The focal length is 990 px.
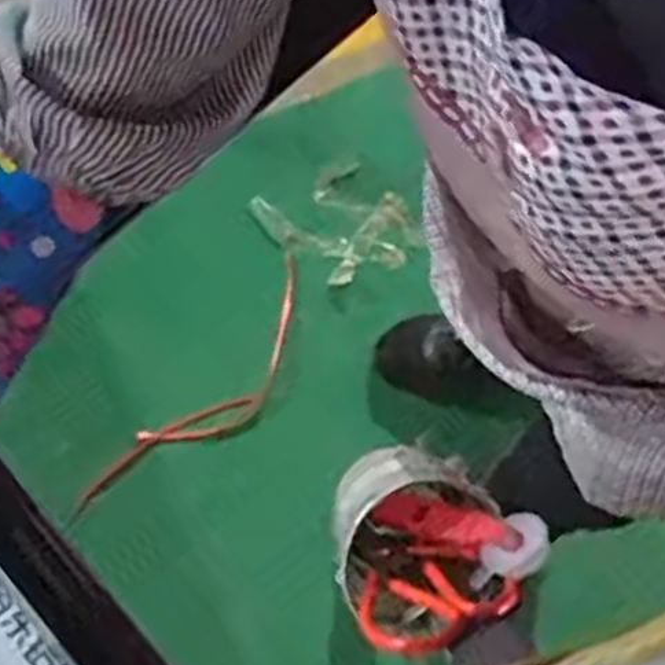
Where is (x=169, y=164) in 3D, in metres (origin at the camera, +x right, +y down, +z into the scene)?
(-0.071, -0.074, 0.426)

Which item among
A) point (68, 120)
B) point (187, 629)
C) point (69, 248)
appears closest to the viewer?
point (68, 120)

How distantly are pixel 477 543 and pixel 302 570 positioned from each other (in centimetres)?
64.5

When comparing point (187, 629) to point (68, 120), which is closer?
point (68, 120)

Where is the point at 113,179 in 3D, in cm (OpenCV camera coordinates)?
(-9.2, -6.5, 41.3)

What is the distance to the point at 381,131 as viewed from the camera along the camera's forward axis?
4.282 ft

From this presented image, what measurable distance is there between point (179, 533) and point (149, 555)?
0.042 m

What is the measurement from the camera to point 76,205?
42.1cm

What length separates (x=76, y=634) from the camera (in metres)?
0.481

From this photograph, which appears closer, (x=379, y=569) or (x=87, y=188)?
(x=87, y=188)

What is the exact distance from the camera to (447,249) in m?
0.709

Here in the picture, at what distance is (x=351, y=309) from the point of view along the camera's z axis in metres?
1.290

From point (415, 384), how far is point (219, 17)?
0.882 m

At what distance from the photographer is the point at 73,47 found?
0.393 meters

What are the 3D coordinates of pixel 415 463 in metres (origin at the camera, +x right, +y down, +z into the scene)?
(0.057, 0.088, 0.695)

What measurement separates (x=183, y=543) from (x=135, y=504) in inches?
2.92

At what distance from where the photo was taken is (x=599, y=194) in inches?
8.61

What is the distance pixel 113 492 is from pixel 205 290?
0.279m

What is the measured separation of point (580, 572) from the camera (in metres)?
0.928

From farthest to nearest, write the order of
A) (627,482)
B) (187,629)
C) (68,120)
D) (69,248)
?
1. (187,629)
2. (627,482)
3. (69,248)
4. (68,120)

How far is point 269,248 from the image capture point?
1.334m
